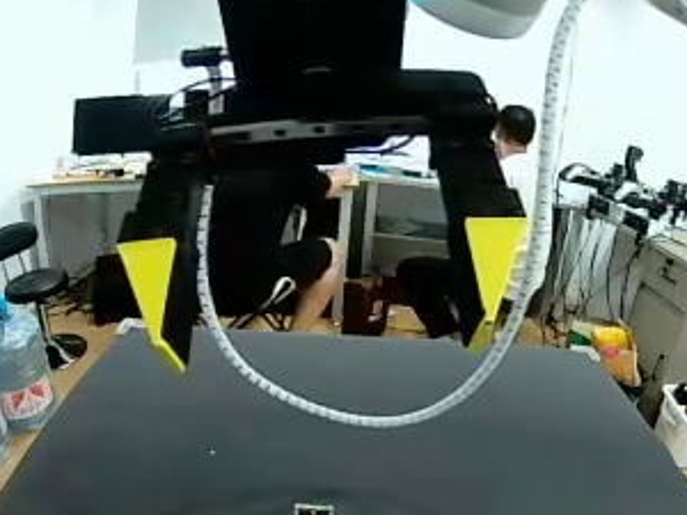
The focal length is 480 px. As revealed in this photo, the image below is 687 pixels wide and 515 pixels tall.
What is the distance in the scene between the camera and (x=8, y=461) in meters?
1.263

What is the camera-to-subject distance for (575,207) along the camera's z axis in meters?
2.346

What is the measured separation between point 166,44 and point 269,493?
3.115m

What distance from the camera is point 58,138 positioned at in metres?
2.544

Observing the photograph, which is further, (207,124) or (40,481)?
(40,481)

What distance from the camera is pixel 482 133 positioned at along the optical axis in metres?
0.188

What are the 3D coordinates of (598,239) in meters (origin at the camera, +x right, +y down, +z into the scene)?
(1.314, -0.148, 2.268)

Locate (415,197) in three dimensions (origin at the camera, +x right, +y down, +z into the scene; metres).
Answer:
(0.418, -0.358, 2.817)

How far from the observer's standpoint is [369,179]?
233.9 cm

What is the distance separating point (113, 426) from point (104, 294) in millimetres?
2200

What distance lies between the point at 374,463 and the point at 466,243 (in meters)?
0.296

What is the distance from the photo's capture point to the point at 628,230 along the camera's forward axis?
6.453 ft

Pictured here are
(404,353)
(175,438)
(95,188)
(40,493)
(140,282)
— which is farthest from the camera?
(95,188)

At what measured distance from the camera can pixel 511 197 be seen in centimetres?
18.3

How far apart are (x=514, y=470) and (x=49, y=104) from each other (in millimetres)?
3002

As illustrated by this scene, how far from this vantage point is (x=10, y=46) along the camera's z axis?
193.3cm

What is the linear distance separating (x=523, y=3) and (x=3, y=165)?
263.0 centimetres

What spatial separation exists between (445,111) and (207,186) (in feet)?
0.335

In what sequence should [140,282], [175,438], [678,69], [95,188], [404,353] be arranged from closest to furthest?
1. [140,282]
2. [175,438]
3. [404,353]
4. [95,188]
5. [678,69]

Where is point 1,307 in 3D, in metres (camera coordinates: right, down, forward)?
(-1.209, 0.107, 1.391)

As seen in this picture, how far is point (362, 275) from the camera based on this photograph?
98.31 inches

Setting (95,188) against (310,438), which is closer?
(310,438)

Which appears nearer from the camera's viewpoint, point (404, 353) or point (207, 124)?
point (207, 124)
